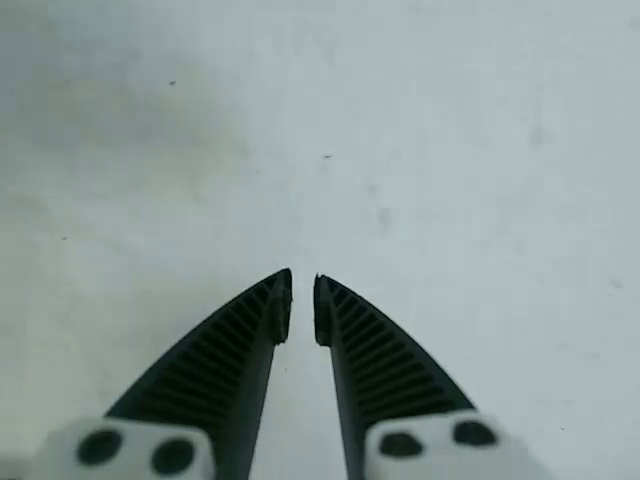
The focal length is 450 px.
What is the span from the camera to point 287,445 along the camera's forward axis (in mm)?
246

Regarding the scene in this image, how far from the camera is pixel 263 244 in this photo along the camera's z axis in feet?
0.683

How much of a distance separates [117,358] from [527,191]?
21.3 centimetres

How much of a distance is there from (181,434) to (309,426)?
18.2 cm

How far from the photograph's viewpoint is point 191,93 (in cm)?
18.6

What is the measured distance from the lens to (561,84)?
0.188m

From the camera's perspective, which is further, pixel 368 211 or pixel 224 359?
pixel 368 211

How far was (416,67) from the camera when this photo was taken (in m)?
0.184

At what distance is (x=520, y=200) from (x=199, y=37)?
15.3cm

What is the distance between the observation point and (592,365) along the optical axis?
0.232 m

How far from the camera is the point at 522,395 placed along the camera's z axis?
0.238 m

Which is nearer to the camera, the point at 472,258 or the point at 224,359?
the point at 224,359

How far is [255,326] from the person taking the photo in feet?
0.367

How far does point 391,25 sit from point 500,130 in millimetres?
63

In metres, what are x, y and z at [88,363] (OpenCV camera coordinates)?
(-0.122, 0.062, 0.229)

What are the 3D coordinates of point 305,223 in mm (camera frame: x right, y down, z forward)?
(-11, -8, 205)

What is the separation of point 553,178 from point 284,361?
154 mm

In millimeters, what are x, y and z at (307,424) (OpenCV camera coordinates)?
(-12, 99, 242)

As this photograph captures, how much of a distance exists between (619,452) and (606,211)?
14.3cm

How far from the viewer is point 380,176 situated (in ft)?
0.651
